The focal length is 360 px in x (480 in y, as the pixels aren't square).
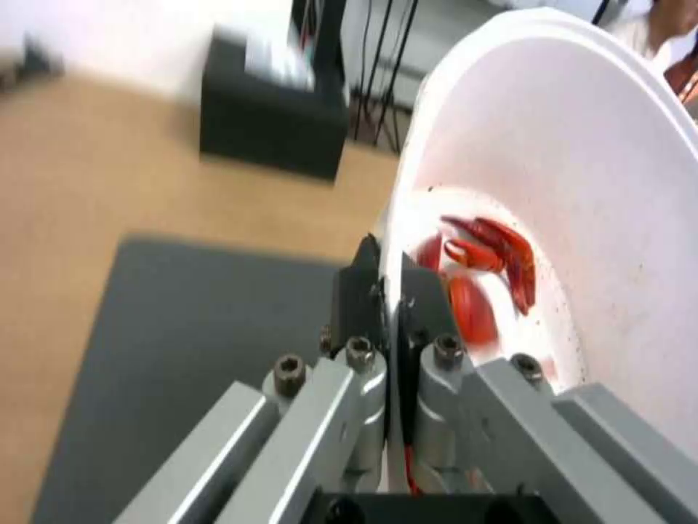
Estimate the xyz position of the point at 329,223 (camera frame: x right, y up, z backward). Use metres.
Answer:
(-0.030, 0.046, -0.555)

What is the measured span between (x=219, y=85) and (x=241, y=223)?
15.0cm

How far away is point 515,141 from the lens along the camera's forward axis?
0.211m

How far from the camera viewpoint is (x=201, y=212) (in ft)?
1.587

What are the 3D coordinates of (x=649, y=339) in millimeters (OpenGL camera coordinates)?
(183, -35, -212)

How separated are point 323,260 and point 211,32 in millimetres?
323

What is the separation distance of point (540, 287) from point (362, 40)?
287.8 centimetres

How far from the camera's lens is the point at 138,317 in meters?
0.362

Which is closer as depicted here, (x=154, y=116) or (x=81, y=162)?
(x=81, y=162)

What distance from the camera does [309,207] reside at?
0.567 meters

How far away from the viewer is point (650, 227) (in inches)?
8.34

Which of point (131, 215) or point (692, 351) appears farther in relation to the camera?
point (131, 215)

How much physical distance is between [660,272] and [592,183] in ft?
0.182

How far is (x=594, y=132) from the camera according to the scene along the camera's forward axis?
0.206 m

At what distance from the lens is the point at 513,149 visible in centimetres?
21.4

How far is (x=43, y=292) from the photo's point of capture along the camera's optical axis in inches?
13.81

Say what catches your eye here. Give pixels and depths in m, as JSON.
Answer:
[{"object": "bowl", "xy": [626, 190], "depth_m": 0.213}]
